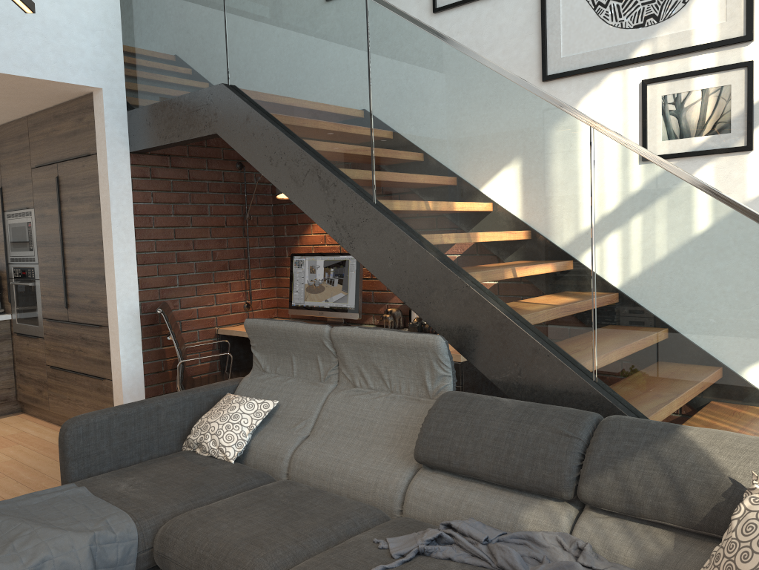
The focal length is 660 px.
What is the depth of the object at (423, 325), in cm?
417.6
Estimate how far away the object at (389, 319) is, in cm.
441.5
